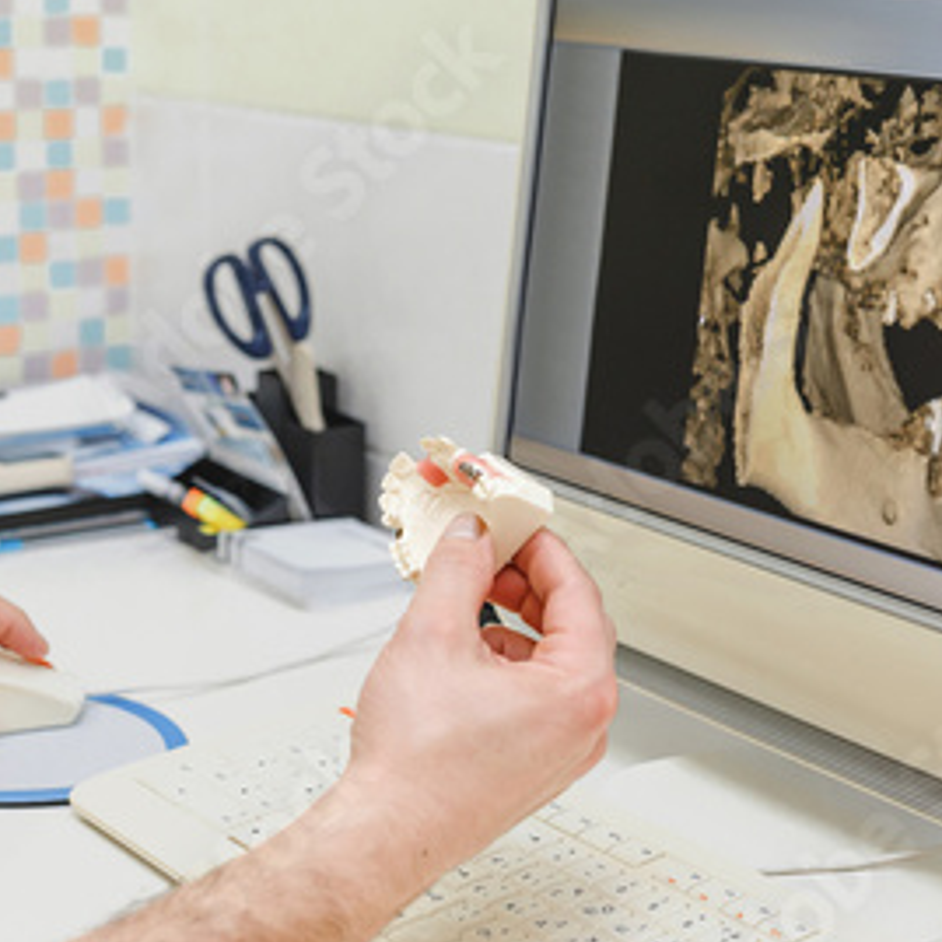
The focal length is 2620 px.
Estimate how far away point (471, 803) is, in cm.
92.4
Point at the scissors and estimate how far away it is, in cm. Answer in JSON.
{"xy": [271, 320], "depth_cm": 150.0}
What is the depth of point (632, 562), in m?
1.14
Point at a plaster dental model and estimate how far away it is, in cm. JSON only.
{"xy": [453, 495], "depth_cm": 99.5}
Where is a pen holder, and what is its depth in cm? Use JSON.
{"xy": [320, 449], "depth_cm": 148.2}
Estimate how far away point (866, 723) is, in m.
1.05
